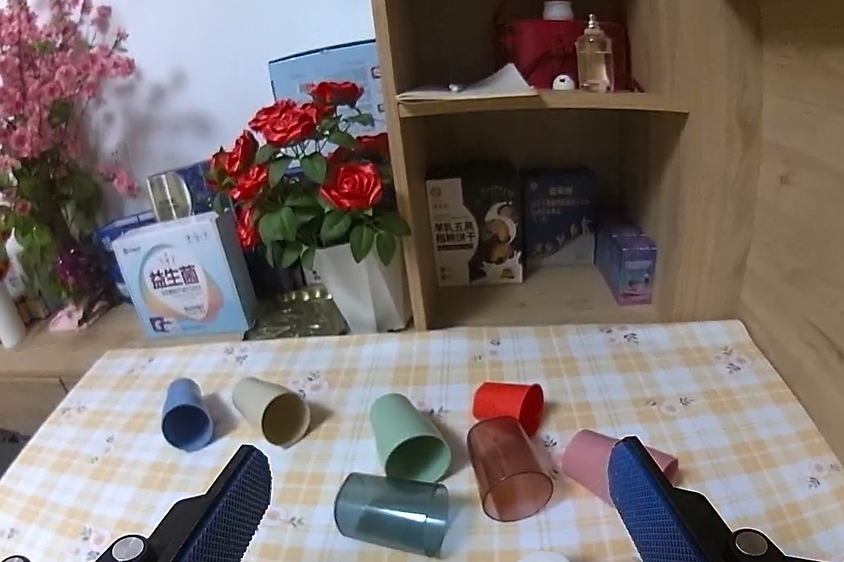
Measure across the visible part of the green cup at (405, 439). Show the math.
Physical span ≈ 6.3 cm
Edges: (377, 447), (438, 430)
Apparent span = √((438 − 377)² + (447 − 430)²) = 63 px
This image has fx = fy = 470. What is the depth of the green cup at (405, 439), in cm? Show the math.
Distance = focal length × physical span / apparent span = 470 × 6.3 / 63 = 47.0 cm
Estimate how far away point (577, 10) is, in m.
0.680
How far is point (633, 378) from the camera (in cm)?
59.1
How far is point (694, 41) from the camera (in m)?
0.478
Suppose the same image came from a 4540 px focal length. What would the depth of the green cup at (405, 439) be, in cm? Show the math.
Distance = focal length × physical span / apparent span = 4540 × 6.3 / 63 = 454.0 cm
